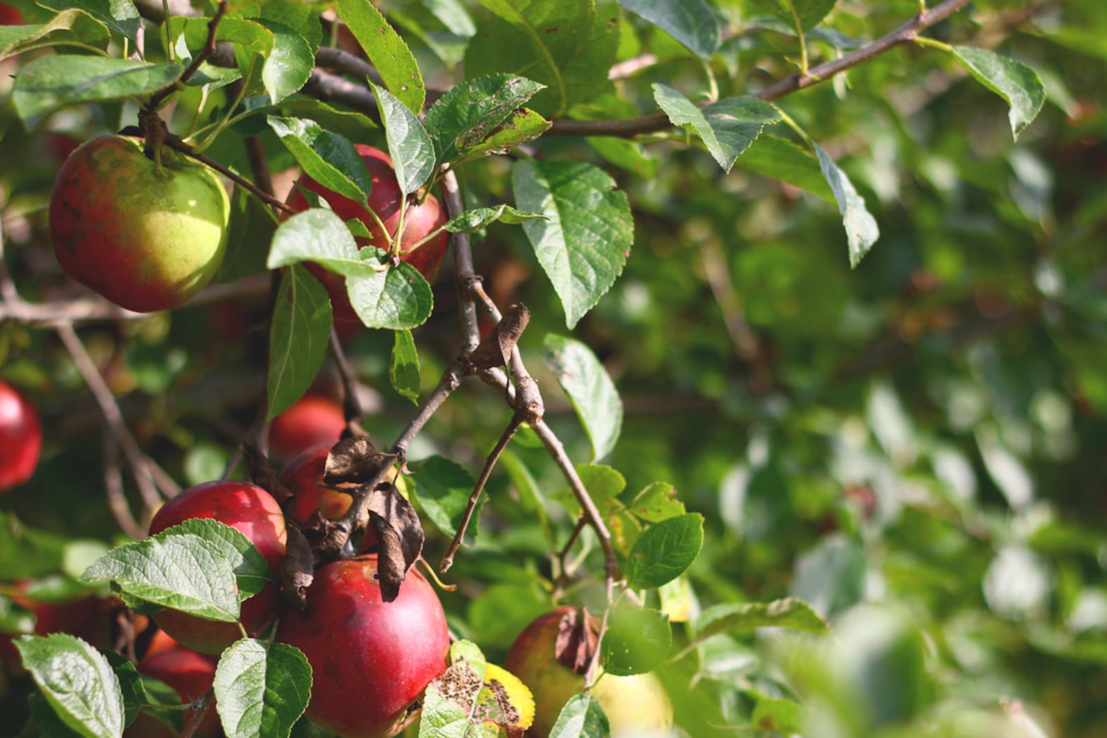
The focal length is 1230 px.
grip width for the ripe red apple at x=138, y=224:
7 centimeters
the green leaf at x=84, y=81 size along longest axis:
6 centimeters
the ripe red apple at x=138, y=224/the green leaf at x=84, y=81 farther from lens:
the ripe red apple
